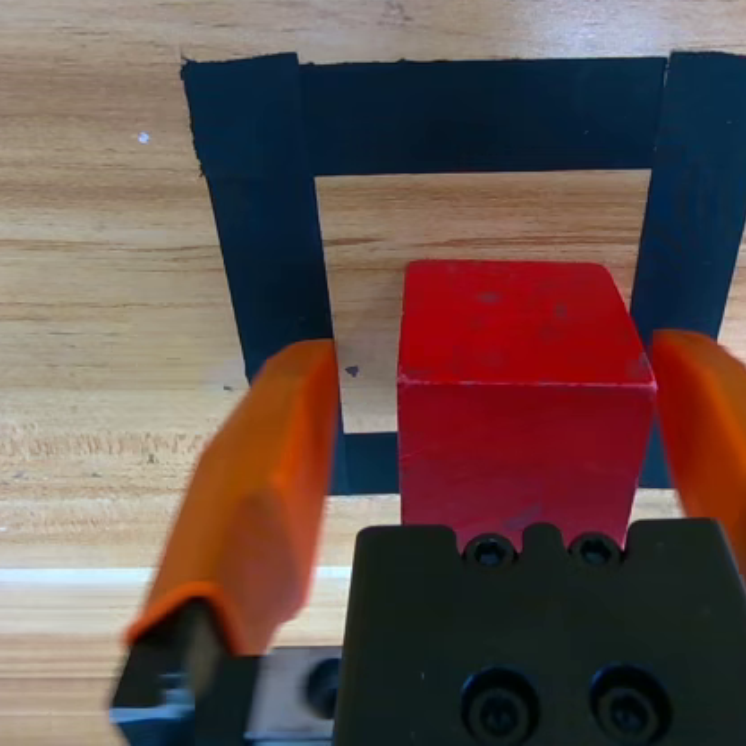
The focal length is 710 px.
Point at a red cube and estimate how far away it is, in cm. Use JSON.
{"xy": [525, 406], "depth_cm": 10.5}
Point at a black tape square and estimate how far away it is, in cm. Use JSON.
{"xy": [480, 118], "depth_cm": 12.4}
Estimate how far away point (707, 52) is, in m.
0.118
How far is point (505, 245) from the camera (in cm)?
13.8
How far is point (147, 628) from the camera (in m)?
0.080
